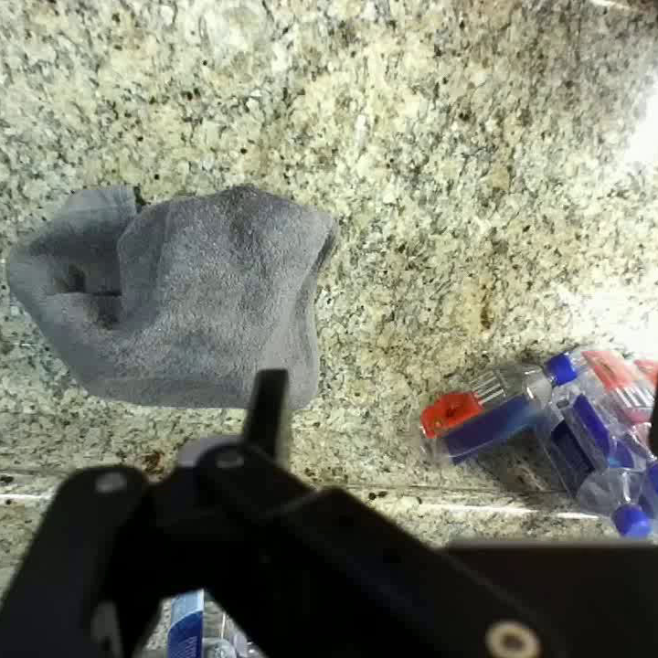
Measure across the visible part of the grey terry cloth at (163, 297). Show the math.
Real size: about 22.5 cm
Edge pixels: (16, 297), (312, 297)
Apparent size = 312 - 16 = 296 px
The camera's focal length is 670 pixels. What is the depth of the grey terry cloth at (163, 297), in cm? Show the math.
Distance = focal length * real size / apparent size = 670 * 22.5 / 296 = 50.9 cm
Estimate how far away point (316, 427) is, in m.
0.74
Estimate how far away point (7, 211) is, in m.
0.55
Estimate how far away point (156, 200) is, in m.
0.57
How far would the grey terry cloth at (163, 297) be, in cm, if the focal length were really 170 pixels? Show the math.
Distance = focal length * real size / apparent size = 170 * 22.5 / 296 = 12.9 cm
